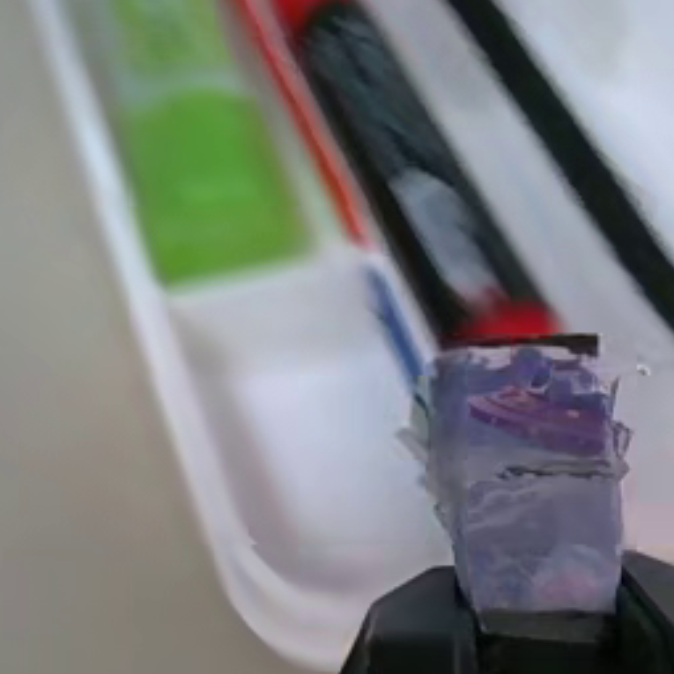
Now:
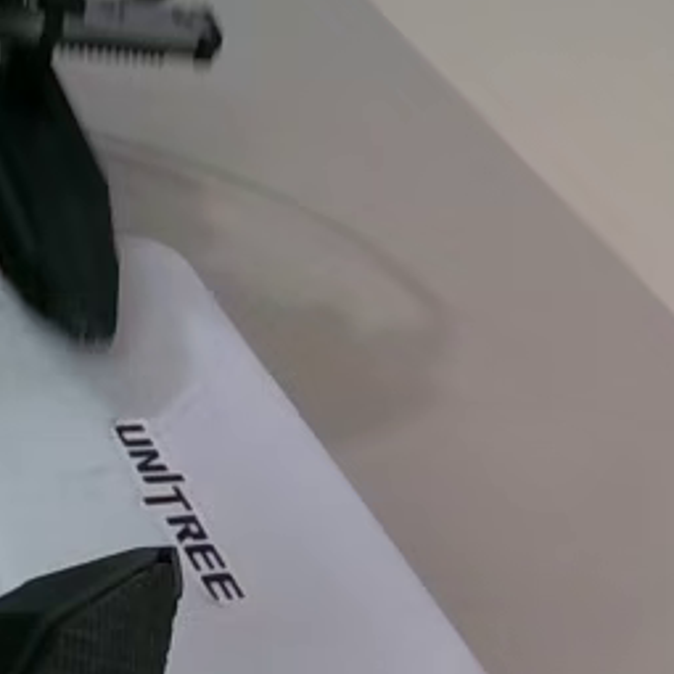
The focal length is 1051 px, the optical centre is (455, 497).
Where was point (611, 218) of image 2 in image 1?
out of view
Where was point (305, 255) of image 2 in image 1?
out of view
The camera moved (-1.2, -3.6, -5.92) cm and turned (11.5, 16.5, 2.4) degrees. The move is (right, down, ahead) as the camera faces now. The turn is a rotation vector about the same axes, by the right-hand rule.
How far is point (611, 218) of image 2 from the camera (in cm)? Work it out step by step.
Match in image 1: out of view, so can't triangulate
Estimated depth ≈ 48.3 cm
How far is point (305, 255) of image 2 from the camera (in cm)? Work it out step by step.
Match in image 1: out of view, so can't triangulate
Estimated depth ≈ 36.4 cm
